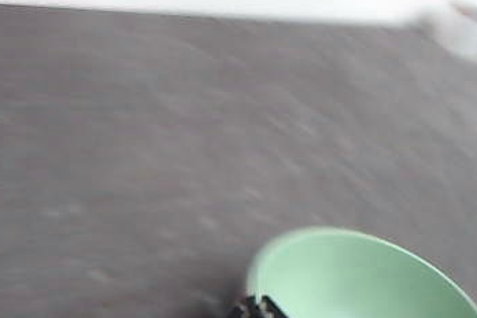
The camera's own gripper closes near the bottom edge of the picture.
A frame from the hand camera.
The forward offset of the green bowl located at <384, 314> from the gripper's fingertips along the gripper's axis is 26.0cm.
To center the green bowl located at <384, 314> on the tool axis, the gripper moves 8.9cm right and 16.0cm down.
